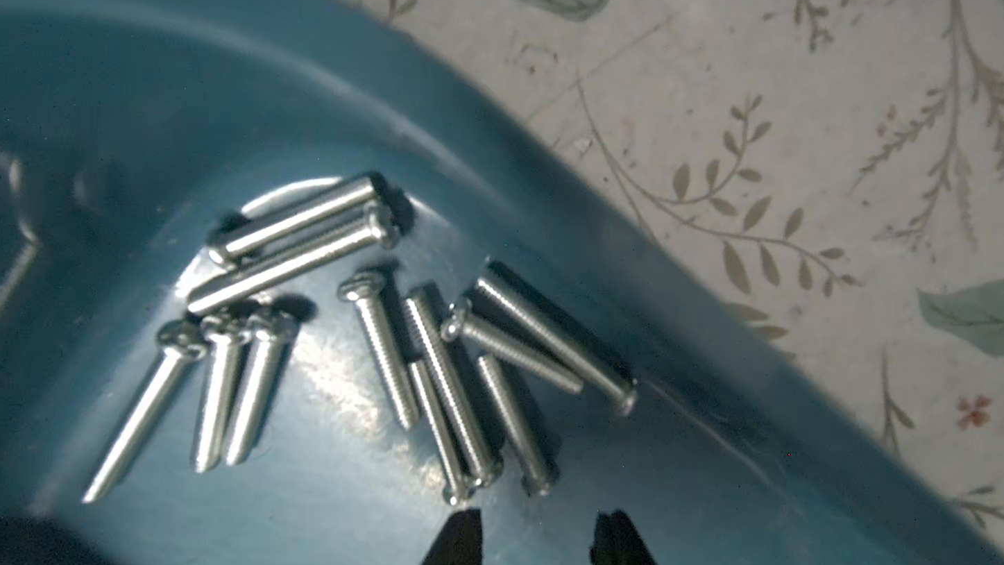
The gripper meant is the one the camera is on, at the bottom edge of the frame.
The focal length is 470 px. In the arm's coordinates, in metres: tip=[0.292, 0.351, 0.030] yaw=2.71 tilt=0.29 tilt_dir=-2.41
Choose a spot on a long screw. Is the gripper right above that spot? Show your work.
Long screw: pixel (622, 392)
Going straight down, the gripper lands at: (541, 482)
Gap right in the picture ≈ 0.018 m
Gap up in the picture ≈ 0.020 m
Picture right, in the arm's axes = (cos(yaw), sin(yaw)) = (cos(2.71), sin(2.71)) = (-0.908, 0.418)
Picture up, in the arm's axes = (-sin(yaw), cos(yaw)) = (-0.418, -0.908)
Move = gap right · picture right + gap up · picture up = 0.018 · (-0.908, 0.418) + 0.020 · (-0.418, -0.908) = (-0.025, -0.011) m
Goal = tip + move = (0.292, 0.351) + (-0.025, -0.011) = (0.267, 0.340) m
Distance to move = √((-0.025)² + (-0.011)²) = 0.027 m
Lined up (within 0.02 m)? 0.027 ≥ 0.02, so no
